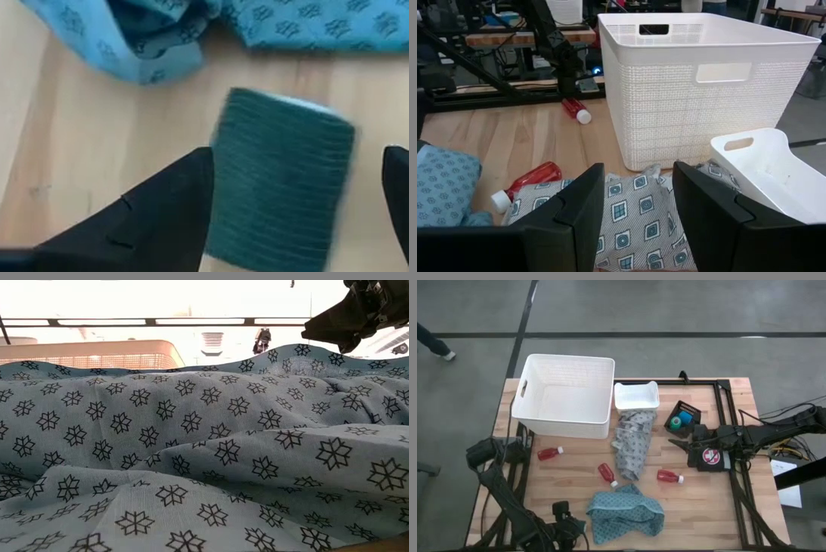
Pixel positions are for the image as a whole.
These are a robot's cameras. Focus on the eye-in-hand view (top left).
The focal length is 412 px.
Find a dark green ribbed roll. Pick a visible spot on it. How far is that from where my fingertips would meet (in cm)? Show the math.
Where the fingertips would meet: pixel (301, 161), depth ≈ 11.0 cm
Dark green ribbed roll: pixel (279, 180), depth ≈ 14.9 cm
Ahead = object depth - fingertip depth = 14.9 - 11.0 = 3.9 cm
Right of the fingertips ≈ -0.4 cm
Down from the fingertips ≈ 1.4 cm
Distance = sqrt(ahead^2 + right^2 + down^2) = sqrt(3.9^2 + (-0.4)^2 + 1.4^2) = 4.2 cm
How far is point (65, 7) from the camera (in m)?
0.13
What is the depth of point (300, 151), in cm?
15.1
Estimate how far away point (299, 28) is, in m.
0.16
